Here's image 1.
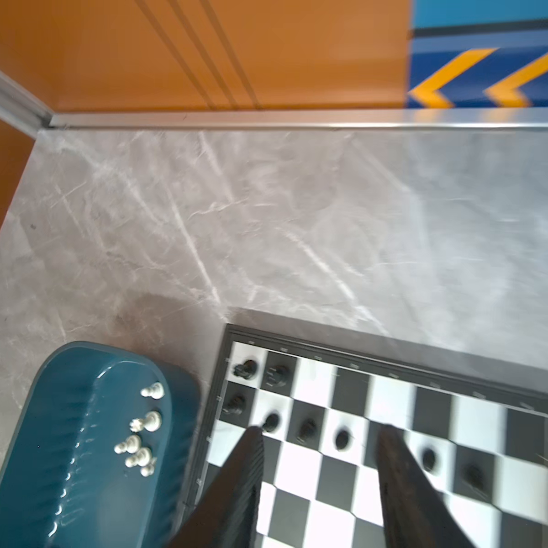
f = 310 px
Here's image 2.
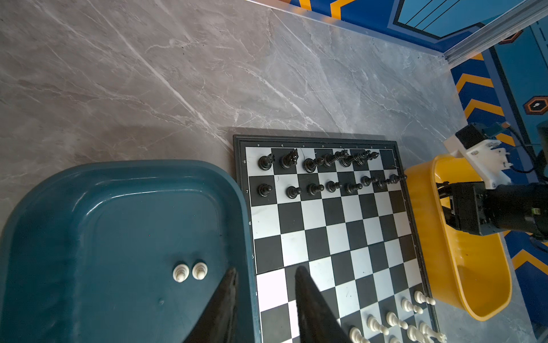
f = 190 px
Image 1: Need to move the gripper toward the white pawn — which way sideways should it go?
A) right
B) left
B) left
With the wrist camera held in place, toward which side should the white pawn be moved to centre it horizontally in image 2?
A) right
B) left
B) left
